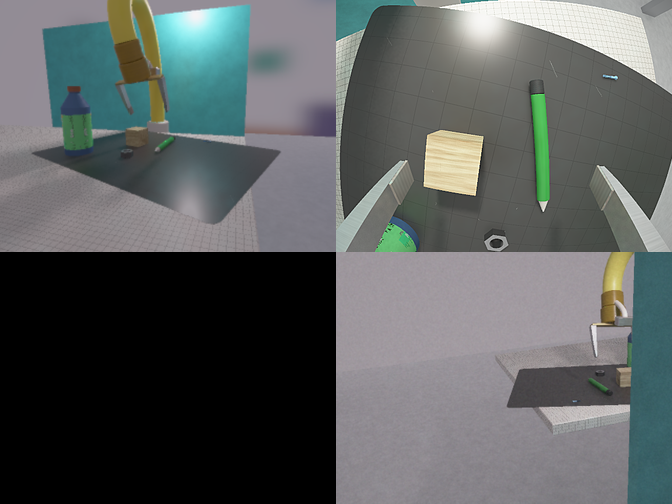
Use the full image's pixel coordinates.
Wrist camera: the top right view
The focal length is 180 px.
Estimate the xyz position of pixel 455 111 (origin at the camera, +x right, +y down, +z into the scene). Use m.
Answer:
(-0.050, -0.015, 0.181)

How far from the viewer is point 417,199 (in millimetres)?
183

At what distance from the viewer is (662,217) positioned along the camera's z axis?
1.30 metres

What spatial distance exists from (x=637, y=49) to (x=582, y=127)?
157mm

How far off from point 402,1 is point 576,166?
74.8 centimetres

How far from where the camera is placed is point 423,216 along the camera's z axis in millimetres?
185

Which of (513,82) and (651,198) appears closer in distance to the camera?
(513,82)

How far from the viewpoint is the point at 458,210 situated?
7.41 inches

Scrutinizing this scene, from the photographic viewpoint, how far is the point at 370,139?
172 mm

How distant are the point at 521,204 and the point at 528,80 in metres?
0.14

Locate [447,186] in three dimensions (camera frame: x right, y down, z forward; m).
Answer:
(-0.047, 0.051, 0.140)

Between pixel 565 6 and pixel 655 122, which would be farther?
pixel 655 122

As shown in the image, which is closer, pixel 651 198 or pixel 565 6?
pixel 565 6

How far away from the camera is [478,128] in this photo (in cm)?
18.4

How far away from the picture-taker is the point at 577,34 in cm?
18.8

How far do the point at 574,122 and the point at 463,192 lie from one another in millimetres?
139

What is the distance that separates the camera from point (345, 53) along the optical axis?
160 millimetres
